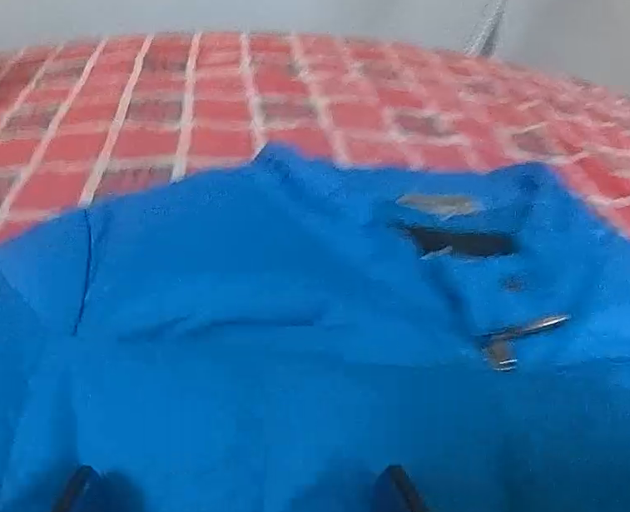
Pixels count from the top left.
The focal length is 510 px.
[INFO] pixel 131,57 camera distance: 42.7 centimeters
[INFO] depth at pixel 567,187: 28.0 centimeters
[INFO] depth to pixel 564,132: 41.0 centimeters
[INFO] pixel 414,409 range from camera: 15.7 centimeters
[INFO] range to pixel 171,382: 14.8 centimeters
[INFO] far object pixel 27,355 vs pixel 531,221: pixel 531,221
